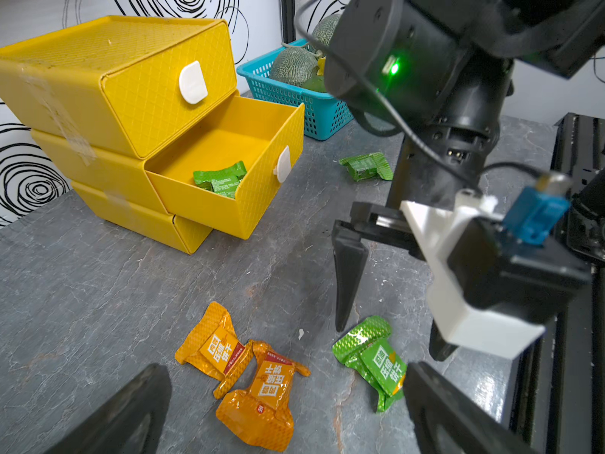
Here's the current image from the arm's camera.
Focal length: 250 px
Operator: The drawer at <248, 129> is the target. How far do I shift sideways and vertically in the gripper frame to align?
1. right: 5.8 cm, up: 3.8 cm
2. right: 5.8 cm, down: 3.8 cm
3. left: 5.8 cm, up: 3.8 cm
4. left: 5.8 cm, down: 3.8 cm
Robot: 3
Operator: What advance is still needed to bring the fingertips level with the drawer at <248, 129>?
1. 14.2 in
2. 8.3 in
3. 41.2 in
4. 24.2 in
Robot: 1
